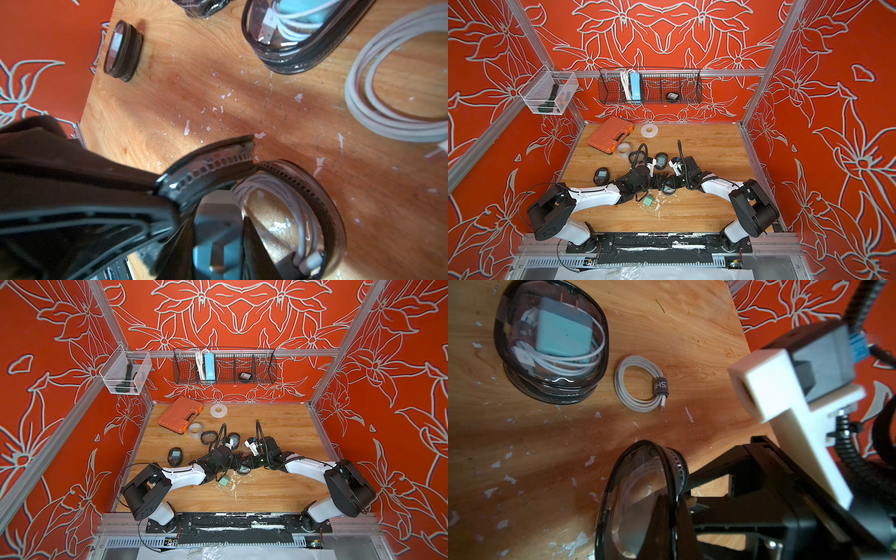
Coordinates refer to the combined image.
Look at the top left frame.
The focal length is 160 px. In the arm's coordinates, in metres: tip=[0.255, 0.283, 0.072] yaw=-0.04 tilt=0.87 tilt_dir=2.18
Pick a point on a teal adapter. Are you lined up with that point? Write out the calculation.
Teal adapter: pixel (218, 218)
Where the gripper would land if lowered straight down: (258, 207)
Offset right in the picture ≈ 0.009 m, ignoring height (the point only appears left of the landing spot because of the viewpoint)
Offset up in the picture ≈ 0.008 m, ignoring height (the point only appears below the landing spot because of the viewpoint)
Picture right, in the arm's axes = (cos(yaw), sin(yaw)) = (cos(-0.04), sin(-0.04)) = (0.999, -0.040)
Picture up, in the arm's axes = (-sin(yaw), cos(yaw)) = (0.040, 0.999)
Move = offset right × picture right + offset up × picture up = 0.009 × (0.999, -0.040) + 0.008 × (0.040, 0.999) = (0.009, 0.008) m
Goal = tip + move = (0.255, 0.283) + (0.009, 0.008) = (0.264, 0.291) m
Distance to move = √(0.009² + 0.008²) = 0.012 m
Lined up (within 0.02 m)? 0.012 < 0.02, so yes
